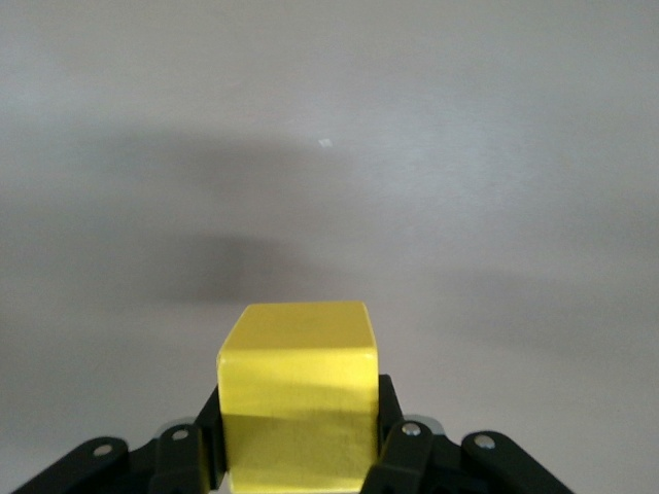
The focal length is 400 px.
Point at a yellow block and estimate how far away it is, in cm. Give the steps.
Position in the image: (299, 362)
Opposite edges: (220, 400), (377, 395)
Size in the image = sqrt((377 - 220)^2 + (400 - 395)^2) = 157 px
Physical size: about 4.8 cm
Distance from the camera = focal length * physical size / size in the image = 400 * 4.8 / 157 = 12.2 cm
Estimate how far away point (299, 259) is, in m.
0.315
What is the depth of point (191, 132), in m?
0.295
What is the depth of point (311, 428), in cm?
12.3
